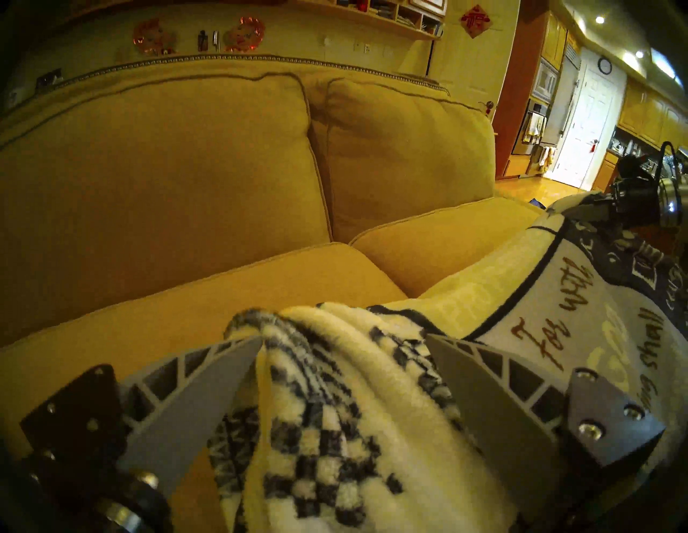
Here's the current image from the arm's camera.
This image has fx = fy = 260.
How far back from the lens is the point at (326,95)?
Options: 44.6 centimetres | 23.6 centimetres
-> 44.6 centimetres
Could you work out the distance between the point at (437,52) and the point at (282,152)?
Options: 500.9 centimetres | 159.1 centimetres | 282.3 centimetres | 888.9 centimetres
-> 282.3 centimetres
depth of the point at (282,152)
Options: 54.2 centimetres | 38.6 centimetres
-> 38.6 centimetres
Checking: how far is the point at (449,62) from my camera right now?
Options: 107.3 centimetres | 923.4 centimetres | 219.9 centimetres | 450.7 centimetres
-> 219.9 centimetres
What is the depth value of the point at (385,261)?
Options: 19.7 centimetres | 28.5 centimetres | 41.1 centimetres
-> 41.1 centimetres
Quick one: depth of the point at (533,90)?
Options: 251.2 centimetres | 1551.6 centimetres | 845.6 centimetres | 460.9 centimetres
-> 251.2 centimetres
